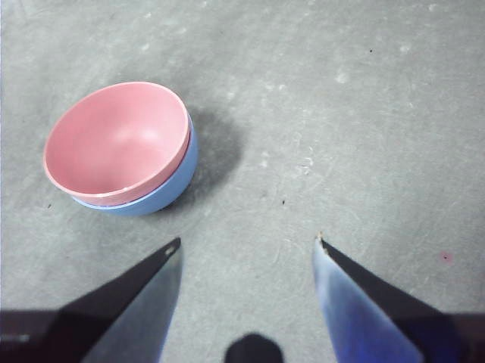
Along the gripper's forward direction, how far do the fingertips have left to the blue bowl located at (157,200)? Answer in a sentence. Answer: The fingertips would draw level with the blue bowl located at (157,200) after a forward move of 17.9 cm.
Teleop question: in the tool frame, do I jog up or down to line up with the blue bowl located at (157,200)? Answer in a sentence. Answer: To aim directly at the blue bowl located at (157,200), the end effector must shift, in its own frame, down.
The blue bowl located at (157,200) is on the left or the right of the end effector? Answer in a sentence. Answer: Aligning the TCP with the blue bowl located at (157,200) requires a shift to the left.
